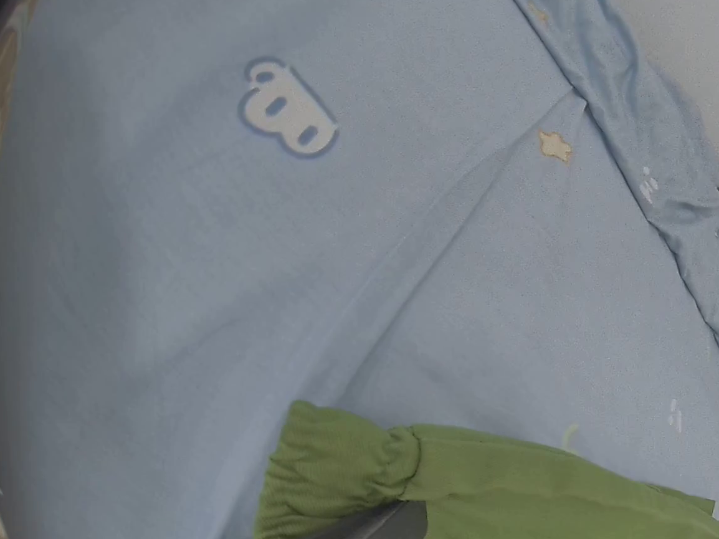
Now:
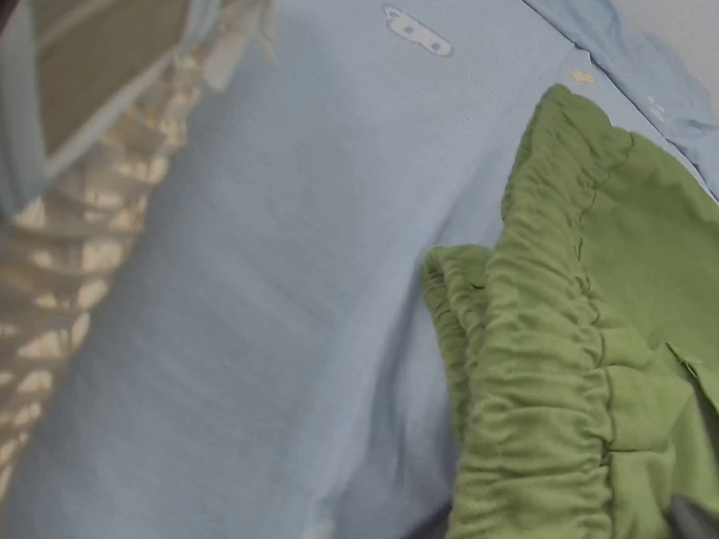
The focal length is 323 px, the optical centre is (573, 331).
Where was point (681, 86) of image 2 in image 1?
[689, 156]
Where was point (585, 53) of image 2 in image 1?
[580, 104]
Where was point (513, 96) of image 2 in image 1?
[404, 220]
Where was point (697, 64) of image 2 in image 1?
out of view
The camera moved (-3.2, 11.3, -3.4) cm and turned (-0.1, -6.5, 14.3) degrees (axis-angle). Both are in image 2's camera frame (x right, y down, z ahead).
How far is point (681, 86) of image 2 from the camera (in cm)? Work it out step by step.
Same point in image 1: (689, 156)
Lens distortion: too large to triangulate
Depth ≈ 47.9 cm
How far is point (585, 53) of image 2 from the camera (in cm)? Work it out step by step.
Same point in image 1: (580, 104)
Lens distortion: too large to triangulate
Depth ≈ 33.3 cm
